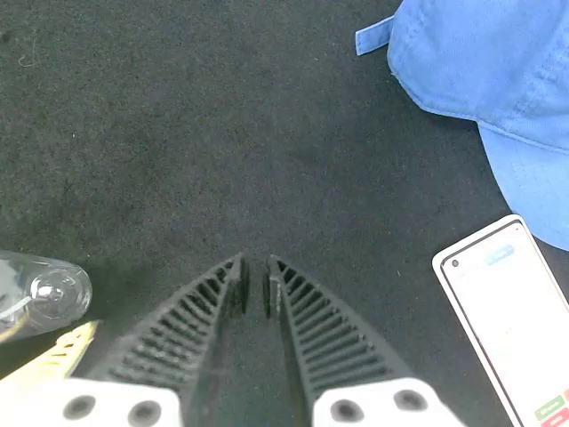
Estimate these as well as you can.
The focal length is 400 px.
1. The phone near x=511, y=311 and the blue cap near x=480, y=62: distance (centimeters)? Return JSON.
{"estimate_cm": 16.0}
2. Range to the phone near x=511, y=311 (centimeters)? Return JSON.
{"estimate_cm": 26.7}
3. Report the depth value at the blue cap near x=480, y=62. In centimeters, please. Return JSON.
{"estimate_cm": 23.1}
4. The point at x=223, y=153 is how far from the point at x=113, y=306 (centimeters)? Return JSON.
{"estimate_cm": 11.7}
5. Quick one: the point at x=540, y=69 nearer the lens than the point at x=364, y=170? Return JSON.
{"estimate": true}
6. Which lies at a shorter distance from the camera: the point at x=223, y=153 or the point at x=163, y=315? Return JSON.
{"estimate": "point at x=163, y=315"}
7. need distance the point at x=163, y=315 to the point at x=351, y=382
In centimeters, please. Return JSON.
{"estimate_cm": 4.8}
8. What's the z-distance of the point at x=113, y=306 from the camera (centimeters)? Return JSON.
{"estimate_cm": 24.8}
